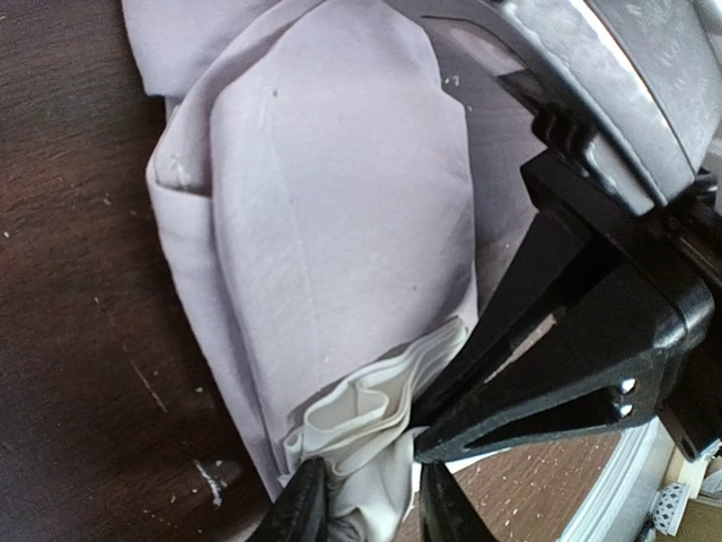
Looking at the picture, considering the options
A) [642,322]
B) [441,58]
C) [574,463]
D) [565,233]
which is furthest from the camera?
[574,463]

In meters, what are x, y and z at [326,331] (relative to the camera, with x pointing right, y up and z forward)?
(-0.011, -0.012, 0.093)

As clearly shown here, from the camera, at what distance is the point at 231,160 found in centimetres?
7.2

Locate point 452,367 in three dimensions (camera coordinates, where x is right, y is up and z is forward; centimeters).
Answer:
(2.1, -2.2, 9.6)

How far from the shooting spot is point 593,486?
0.845 ft

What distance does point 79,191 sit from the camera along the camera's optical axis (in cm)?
6.5

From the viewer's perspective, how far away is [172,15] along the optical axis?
66 mm

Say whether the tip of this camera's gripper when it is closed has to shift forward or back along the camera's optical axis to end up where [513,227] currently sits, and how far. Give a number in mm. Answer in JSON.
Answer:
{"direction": "forward", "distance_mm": 61}

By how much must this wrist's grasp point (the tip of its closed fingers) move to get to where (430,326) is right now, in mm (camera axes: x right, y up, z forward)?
(16, 39, 18)

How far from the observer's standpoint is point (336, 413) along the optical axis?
93 mm

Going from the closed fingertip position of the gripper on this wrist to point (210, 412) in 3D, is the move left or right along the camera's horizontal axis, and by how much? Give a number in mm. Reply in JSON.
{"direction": "left", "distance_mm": 41}

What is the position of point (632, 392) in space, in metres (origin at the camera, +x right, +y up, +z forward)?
(0.066, -0.028, 0.078)

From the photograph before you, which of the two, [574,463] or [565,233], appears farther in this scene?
[574,463]

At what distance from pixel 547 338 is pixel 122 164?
0.337 ft

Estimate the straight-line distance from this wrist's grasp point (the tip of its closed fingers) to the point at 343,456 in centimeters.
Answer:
1.1

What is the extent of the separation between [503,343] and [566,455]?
0.18 m

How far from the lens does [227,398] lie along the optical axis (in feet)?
0.27

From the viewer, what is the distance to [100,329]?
69mm

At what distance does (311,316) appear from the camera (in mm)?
90

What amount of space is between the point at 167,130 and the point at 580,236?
9.5 cm

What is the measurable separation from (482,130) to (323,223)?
0.09 meters

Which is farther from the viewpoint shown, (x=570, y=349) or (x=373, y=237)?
(x=373, y=237)

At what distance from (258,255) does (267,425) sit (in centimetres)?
4.1

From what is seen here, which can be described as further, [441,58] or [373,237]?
[441,58]

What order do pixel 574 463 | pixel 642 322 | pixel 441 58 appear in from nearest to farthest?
pixel 642 322
pixel 441 58
pixel 574 463

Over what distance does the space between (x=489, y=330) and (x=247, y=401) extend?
6.1 cm

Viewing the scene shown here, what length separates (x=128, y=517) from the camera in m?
0.07
